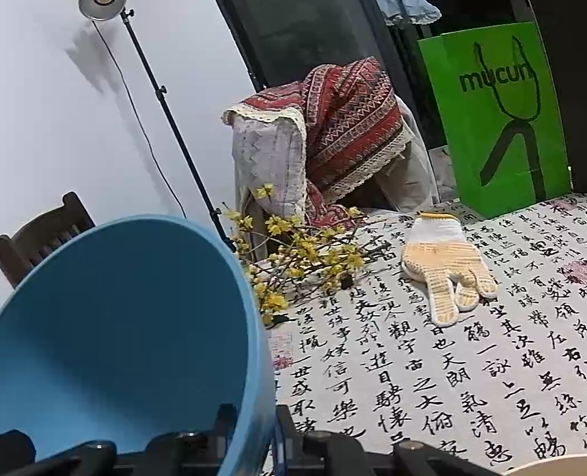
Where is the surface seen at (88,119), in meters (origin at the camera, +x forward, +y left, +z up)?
(1.450, 0.763, 0.485)

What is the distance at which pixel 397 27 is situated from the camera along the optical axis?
2.363 metres

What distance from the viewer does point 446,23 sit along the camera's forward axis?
9.702 feet

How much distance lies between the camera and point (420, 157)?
1.209m

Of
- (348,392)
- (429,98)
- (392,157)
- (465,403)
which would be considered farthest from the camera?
(429,98)

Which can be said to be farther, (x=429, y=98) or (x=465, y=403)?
(x=429, y=98)

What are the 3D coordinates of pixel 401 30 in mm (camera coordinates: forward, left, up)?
(2532, -732, 1406)

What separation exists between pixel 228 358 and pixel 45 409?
3.66 inches

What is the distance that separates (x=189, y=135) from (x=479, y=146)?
1.383 metres

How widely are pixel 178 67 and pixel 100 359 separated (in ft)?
5.648

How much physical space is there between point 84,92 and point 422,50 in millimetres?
1389

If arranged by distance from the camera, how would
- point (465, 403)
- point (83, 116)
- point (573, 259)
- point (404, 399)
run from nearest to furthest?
point (465, 403), point (404, 399), point (573, 259), point (83, 116)

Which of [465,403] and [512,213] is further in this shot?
[512,213]

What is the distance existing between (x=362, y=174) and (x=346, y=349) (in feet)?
2.507

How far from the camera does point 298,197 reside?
0.959 m

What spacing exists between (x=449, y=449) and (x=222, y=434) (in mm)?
229

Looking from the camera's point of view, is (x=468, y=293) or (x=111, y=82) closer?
(x=468, y=293)

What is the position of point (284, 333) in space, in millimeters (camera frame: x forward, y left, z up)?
(480, 10, -110)

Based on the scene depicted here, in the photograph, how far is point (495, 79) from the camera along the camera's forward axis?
20.12 inches

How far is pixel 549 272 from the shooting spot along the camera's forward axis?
1.340ft

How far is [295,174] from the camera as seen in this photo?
0.966 meters

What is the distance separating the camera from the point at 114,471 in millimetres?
75

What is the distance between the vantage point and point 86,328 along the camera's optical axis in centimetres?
17.3
